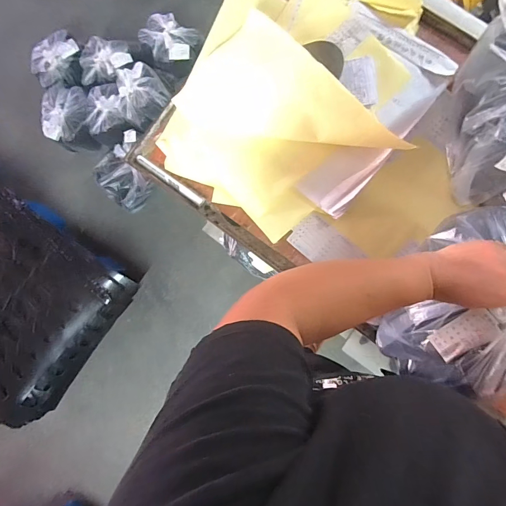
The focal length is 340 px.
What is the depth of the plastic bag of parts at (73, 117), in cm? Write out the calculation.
Endpoints: (71, 86), (71, 151)
Real size ≈ 24.0 cm
Size in pixels = 151 − 86 = 65 px
Depth = focal length × real size ÷ size in pixels = 340 × 24.0 ÷ 65 = 125.5 cm
